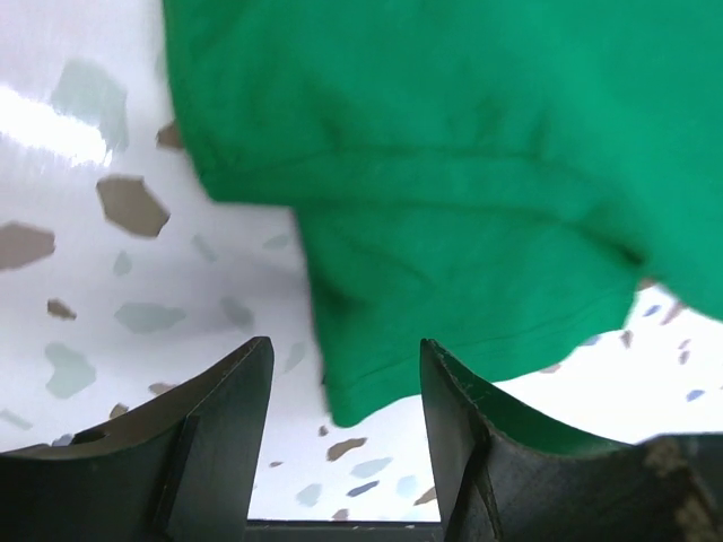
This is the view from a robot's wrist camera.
<question>How far left or right should I steer the arm to line up with the green cloth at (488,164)? In mm, please. Reply in plain English.</question>
<answer>Something like 52mm to the right.</answer>
<question>Work out how far the green cloth is from the camera's viewpoint. In mm, please. Reply in plain English.</question>
<answer>160mm.</answer>
